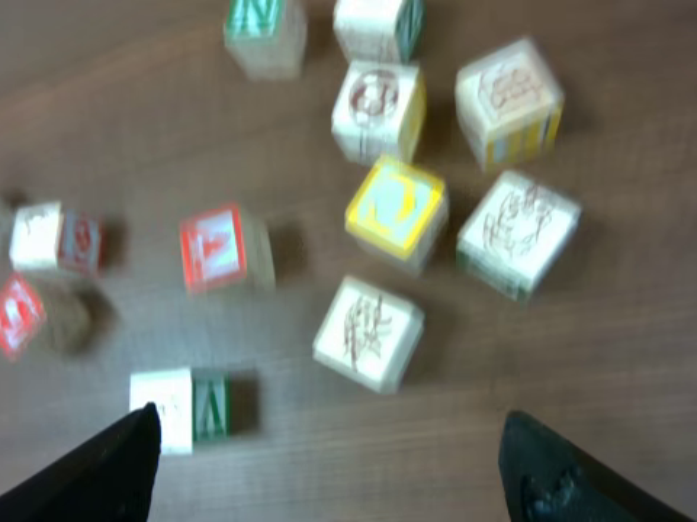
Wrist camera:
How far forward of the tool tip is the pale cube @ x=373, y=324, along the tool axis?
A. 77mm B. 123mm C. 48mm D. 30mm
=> A
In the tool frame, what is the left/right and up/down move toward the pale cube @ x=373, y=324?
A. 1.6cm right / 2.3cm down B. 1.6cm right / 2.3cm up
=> A
